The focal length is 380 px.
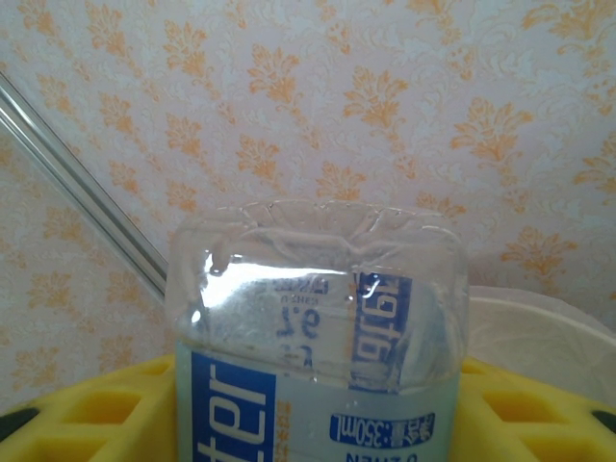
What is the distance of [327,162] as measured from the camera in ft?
1.199

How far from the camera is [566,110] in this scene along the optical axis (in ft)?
0.857

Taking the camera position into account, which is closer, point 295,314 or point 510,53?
point 295,314

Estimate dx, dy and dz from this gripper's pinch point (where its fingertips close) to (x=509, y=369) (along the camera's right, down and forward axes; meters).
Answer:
(0.125, 0.054, 0.143)

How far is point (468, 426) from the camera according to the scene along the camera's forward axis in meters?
0.063

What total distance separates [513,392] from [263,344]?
0.048m

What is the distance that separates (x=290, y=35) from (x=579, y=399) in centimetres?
31.2

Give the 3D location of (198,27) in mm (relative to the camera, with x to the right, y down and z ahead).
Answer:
(-101, -179, 334)

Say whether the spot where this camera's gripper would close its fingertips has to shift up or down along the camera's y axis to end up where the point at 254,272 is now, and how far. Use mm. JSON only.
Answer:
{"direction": "up", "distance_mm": 27}

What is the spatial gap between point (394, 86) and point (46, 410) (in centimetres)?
29.7

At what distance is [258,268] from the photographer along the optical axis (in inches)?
2.83

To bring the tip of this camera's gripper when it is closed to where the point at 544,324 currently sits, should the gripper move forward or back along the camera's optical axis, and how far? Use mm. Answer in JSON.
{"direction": "forward", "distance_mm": 99}

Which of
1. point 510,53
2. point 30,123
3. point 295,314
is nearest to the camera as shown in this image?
point 295,314

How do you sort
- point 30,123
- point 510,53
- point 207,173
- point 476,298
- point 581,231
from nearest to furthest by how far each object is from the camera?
point 476,298 → point 510,53 → point 581,231 → point 207,173 → point 30,123

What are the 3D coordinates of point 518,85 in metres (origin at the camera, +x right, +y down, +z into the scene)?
(0.146, -0.101, 0.264)

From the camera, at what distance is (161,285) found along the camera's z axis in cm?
58.2

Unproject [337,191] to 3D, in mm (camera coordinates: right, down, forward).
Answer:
(26, -37, 381)

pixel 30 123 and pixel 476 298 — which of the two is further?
pixel 30 123

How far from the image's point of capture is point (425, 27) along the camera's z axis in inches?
10.46

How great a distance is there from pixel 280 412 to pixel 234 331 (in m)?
0.016

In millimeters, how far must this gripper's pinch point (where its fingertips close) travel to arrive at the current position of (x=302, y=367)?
31

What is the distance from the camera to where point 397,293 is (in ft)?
0.221

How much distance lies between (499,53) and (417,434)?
0.272m

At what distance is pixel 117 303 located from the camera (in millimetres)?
545

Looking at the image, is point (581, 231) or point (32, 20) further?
point (32, 20)

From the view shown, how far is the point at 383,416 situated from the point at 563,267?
13.48 inches

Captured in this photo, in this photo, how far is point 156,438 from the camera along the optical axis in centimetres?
6.3
